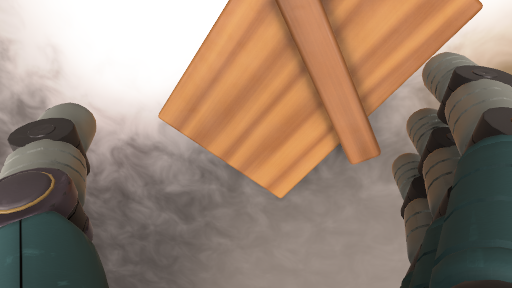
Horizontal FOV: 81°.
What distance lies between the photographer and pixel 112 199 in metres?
0.604

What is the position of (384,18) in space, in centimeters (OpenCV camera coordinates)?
(16.3, -16.0, 38.2)

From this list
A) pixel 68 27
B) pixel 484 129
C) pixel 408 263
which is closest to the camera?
pixel 484 129

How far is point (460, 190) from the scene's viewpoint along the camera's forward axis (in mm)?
86

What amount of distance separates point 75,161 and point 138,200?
479 millimetres

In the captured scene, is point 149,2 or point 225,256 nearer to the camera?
point 149,2

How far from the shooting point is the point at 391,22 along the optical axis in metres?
0.383

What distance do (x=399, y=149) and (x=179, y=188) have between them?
39.4 cm

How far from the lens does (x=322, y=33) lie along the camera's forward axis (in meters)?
0.377

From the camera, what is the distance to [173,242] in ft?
2.119

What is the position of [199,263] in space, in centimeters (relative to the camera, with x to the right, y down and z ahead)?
(-12.6, 26.7, 67.0)

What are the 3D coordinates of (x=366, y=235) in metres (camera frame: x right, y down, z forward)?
(0.213, 0.176, 0.577)

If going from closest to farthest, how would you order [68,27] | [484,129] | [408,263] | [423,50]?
[484,129]
[423,50]
[68,27]
[408,263]

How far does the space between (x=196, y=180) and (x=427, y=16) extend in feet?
1.432

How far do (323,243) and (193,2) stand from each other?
488 mm

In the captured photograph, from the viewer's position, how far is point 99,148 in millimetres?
546

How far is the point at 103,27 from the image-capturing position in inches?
17.27

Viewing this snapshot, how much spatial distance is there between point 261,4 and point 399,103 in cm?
24.6

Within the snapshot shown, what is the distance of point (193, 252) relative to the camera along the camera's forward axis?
0.655 meters

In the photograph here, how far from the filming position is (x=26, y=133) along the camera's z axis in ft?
0.523

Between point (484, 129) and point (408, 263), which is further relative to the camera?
point (408, 263)

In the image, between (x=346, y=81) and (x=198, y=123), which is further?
(x=198, y=123)

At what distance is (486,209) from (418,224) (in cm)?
10.5
